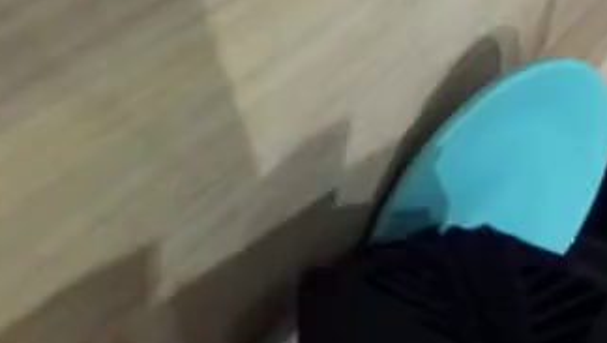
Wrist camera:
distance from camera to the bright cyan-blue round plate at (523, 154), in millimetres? Roughly 207 millimeters
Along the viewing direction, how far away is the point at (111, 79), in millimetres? Roughly 83 millimeters
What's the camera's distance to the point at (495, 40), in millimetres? Roughly 197 millimeters
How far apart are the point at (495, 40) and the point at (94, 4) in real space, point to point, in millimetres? Roughly 145 millimeters
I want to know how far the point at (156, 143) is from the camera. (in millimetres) Roughly 95 millimeters
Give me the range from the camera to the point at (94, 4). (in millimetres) Roughly 75 millimeters
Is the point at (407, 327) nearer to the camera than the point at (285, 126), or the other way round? The point at (285, 126)
